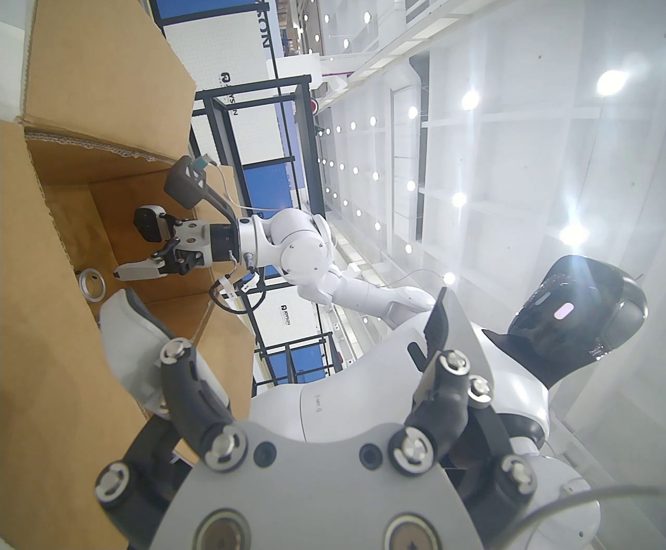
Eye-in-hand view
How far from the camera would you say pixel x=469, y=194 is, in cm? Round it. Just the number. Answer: 488
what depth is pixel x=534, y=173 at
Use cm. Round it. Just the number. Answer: 386
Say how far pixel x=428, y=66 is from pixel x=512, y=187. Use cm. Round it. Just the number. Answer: 331
